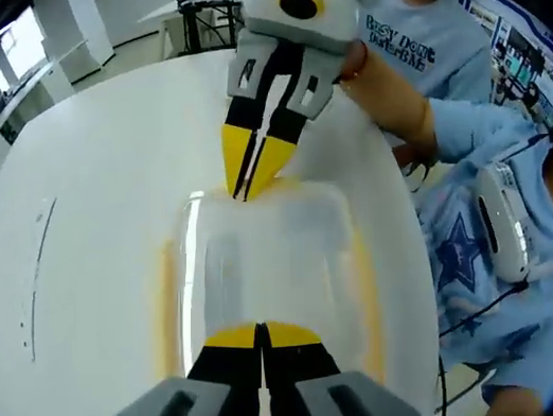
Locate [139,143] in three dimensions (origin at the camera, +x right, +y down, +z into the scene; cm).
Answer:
(-21.5, -10.5, 29.6)

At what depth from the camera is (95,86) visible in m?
0.44

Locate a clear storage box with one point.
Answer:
[274,272]

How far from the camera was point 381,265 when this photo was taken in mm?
217

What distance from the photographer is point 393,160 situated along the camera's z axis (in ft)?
0.95

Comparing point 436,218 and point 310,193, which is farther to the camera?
point 436,218

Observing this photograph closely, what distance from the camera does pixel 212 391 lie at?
0.05 meters

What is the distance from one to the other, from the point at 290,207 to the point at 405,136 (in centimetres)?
24.2

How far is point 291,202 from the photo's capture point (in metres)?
0.25

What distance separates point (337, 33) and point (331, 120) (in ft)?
0.71

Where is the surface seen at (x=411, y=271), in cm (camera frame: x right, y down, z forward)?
(15.6, 6.9, 21.4)

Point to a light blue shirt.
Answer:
[482,252]

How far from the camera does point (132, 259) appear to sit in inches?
8.23

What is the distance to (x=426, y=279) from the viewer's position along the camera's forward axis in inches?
8.24

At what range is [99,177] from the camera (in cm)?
26.5

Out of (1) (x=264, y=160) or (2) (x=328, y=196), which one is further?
(2) (x=328, y=196)

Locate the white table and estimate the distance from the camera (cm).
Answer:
[93, 282], 19.1 cm

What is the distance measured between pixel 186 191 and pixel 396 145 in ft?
1.70

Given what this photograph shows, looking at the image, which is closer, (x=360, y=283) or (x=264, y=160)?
(x=264, y=160)
